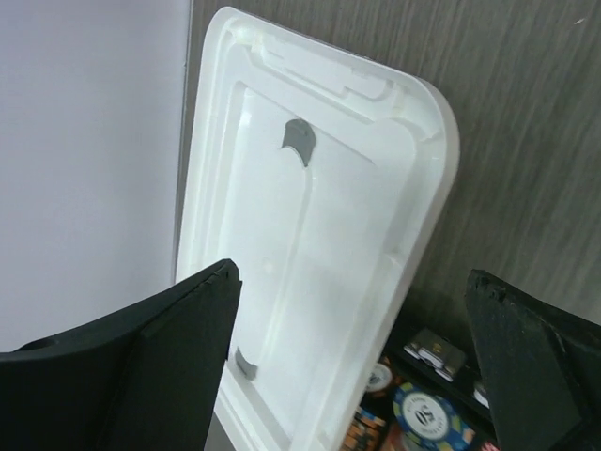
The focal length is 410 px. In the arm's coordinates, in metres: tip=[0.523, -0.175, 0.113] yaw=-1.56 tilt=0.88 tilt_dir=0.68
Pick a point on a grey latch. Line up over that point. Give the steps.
Grey latch: pixel (298, 136)
Going straight down, the gripper lands at: (408, 250)
Error right in the image: about -0.087 m
Error up in the image: about 0.049 m
Image right, in the arm's axes = (cos(yaw), sin(yaw)) = (cos(-1.56), sin(-1.56)) = (0.011, -1.000)
Image up, in the arm's axes = (-sin(yaw), cos(yaw)) = (1.000, 0.011)
Move = error right * image right + error up * image up = -0.087 * (0.011, -1.000) + 0.049 * (1.000, 0.011) = (0.048, 0.088) m
Goal = tip + move = (0.523, -0.175) + (0.048, 0.088) = (0.571, -0.087) m
Distance to move = sqrt(0.048^2 + 0.088^2) = 0.100 m
Lined up before the move (within 0.02 m)? 0.100 >= 0.02, so no
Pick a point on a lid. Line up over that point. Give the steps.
Lid: pixel (323, 159)
Going straight down, the gripper lands at: (408, 250)
Error right in the image: about -0.066 m
Error up in the image: about 0.037 m
Image right, in the arm's axes = (cos(yaw), sin(yaw)) = (cos(-1.56), sin(-1.56)) = (0.011, -1.000)
Image up, in the arm's axes = (-sin(yaw), cos(yaw)) = (1.000, 0.011)
Move = error right * image right + error up * image up = -0.066 * (0.011, -1.000) + 0.037 * (1.000, 0.011) = (0.036, 0.066) m
Goal = tip + move = (0.523, -0.175) + (0.036, 0.066) = (0.559, -0.109) m
Distance to move = sqrt(0.036^2 + 0.066^2) = 0.075 m
Lined up before the move (within 0.02 m)? 0.075 >= 0.02, so no
